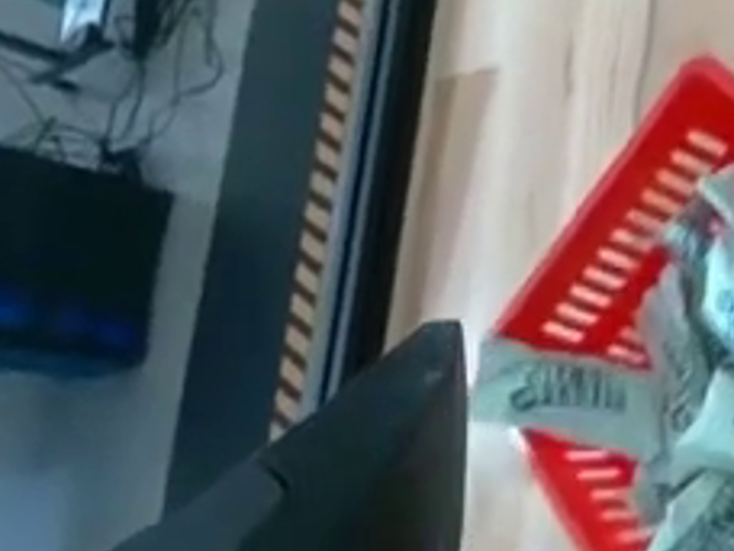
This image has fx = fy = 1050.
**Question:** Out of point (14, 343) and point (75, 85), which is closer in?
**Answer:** Point (14, 343).

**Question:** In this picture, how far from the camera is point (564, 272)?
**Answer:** 11 inches.

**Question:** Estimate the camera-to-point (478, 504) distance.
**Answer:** 15 inches.

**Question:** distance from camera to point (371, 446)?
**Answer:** 3 inches.

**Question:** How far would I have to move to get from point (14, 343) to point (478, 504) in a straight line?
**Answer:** 92 inches.

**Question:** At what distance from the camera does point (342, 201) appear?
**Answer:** 18 inches.

